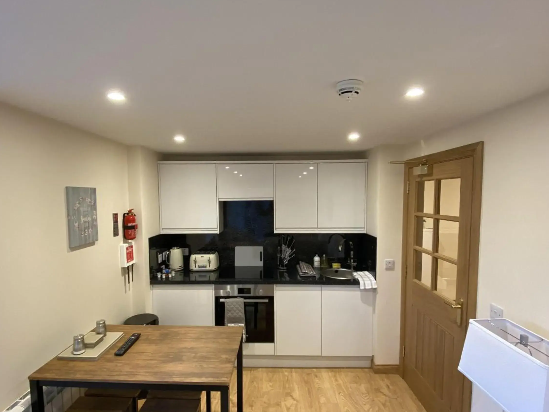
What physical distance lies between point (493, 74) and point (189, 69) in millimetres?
1154

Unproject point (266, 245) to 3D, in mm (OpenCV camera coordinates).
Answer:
(-103, 486, 3738)

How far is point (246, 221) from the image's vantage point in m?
3.73

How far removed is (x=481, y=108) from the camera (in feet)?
5.75

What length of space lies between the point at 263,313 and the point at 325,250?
1.08 metres

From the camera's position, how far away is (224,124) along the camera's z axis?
2047mm

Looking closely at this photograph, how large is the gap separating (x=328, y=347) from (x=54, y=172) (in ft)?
9.38

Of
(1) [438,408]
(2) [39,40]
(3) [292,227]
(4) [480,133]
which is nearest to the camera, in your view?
(2) [39,40]

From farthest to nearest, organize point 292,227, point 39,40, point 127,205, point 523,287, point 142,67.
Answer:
point 292,227
point 127,205
point 523,287
point 142,67
point 39,40

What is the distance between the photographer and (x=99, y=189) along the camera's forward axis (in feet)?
7.77

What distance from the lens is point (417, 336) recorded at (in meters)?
2.71

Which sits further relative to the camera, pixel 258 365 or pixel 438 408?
pixel 258 365

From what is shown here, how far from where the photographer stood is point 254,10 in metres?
0.78

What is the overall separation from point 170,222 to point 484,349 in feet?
9.49

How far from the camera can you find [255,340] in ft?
10.5

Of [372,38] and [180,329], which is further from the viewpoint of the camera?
[180,329]

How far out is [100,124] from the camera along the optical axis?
79.4 inches

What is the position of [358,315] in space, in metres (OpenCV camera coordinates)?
(0.85, 1.13, 3.15)

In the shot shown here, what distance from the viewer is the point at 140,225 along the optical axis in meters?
2.91

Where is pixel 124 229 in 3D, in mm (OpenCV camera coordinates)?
(-1361, 221, 2748)

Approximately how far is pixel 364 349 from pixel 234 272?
5.20ft

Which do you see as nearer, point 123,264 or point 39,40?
point 39,40

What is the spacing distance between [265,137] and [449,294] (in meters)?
1.81
